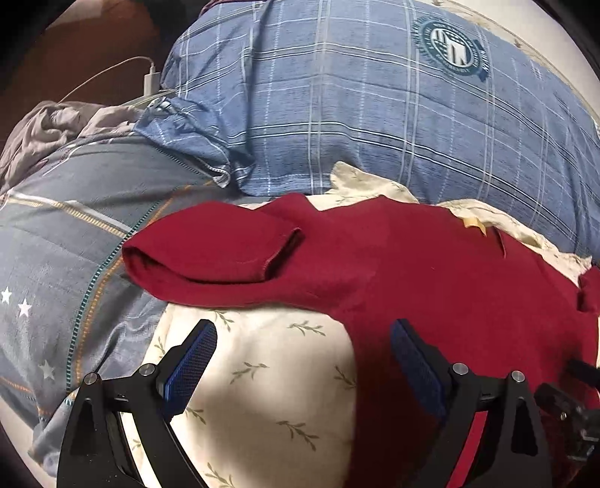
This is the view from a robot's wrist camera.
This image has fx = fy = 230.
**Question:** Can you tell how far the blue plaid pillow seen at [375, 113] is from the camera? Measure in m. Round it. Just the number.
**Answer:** 0.27

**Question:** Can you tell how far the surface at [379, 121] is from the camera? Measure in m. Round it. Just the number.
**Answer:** 0.27

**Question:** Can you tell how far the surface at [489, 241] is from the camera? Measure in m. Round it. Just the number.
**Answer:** 0.23

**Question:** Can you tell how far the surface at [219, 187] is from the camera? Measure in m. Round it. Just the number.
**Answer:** 0.33

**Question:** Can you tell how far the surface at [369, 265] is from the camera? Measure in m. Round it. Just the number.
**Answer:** 0.17

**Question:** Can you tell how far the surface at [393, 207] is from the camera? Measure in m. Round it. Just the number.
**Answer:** 0.24

